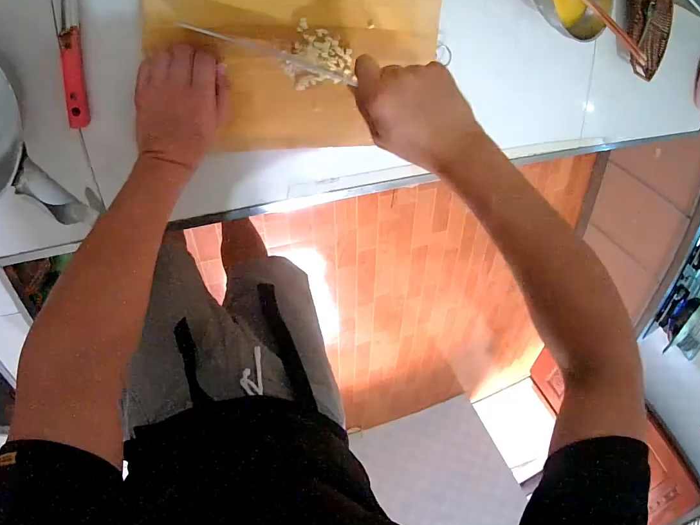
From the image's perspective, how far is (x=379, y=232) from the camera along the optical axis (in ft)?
5.16

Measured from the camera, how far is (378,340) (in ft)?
6.67

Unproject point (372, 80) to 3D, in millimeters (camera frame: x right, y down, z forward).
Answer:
(22, -154, 313)

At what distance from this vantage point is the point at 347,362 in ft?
6.89

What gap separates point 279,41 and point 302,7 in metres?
0.04

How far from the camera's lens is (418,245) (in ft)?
5.51

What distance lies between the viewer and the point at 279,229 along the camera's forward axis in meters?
1.38

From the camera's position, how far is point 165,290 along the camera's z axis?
64.3 cm

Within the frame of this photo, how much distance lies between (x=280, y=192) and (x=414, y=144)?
0.745 ft

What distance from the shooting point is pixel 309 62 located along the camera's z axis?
38.8cm

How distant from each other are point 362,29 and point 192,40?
18.8 cm

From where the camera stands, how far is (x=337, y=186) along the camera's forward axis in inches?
20.62

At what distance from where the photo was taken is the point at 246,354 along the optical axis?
22.27 inches

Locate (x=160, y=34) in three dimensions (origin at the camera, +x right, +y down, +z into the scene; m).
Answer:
(-0.178, -0.216, 0.300)

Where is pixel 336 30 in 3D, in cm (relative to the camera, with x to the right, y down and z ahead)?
(-1.0, -24.9, 37.6)
